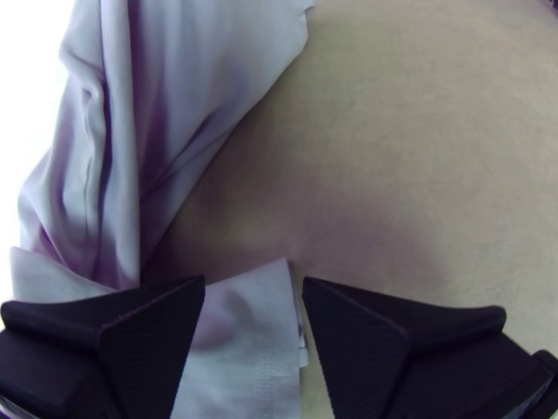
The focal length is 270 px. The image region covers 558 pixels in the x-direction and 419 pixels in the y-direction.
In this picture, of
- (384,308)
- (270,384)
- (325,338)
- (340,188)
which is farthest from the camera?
(340,188)

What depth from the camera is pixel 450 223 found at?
112 mm

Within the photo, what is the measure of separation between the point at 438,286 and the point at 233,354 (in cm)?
10.2

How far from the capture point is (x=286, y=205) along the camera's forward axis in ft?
0.49

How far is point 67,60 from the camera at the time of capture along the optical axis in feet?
0.26

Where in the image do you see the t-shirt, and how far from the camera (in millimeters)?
[240,348], 115 millimeters

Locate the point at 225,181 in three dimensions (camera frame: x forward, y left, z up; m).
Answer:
(0.173, 0.035, 0.019)

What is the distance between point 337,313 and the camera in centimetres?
7.7

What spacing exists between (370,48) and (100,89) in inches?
7.15

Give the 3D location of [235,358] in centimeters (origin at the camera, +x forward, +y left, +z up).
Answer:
(11.3, 1.9, -7.2)

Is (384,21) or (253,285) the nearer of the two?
(253,285)

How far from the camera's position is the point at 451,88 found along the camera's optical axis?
133 mm

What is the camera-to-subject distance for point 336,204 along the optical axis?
0.457 feet

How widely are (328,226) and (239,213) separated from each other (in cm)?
5.5

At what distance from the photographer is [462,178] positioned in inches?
4.57

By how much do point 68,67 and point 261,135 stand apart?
0.13 m

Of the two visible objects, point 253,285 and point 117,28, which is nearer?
point 117,28

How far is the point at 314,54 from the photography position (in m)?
0.19
